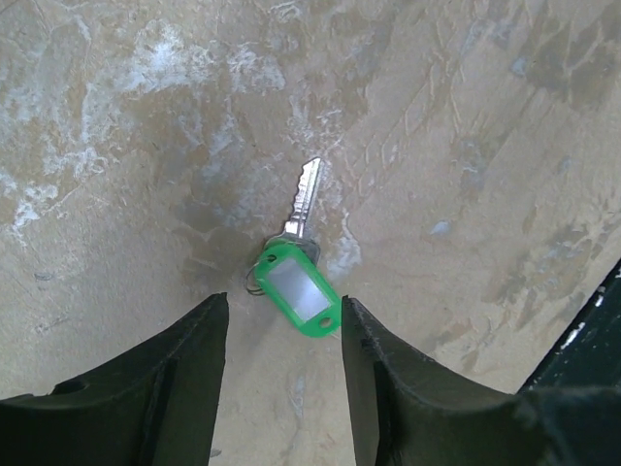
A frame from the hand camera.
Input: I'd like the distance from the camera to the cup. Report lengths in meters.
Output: No cup in view
